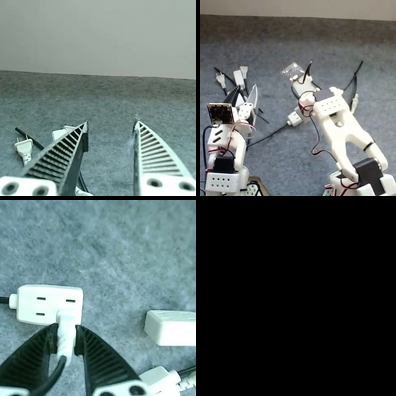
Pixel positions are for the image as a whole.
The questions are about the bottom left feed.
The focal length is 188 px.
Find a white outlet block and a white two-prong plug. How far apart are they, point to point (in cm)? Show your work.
White outlet block: pixel (49, 304), depth ≈ 14.1 cm
White two-prong plug: pixel (66, 337), depth ≈ 11.6 cm
Difference across the image ≈ 2.4 cm
Depth difference = 14.1 − 11.6 = 2.5 cm
Straight-line distance = √(difference across the image² + depth difference²) = √(2.4² + 2.5²) = 3.5 cm
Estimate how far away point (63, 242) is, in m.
0.155
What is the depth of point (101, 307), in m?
0.167
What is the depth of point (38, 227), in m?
0.152
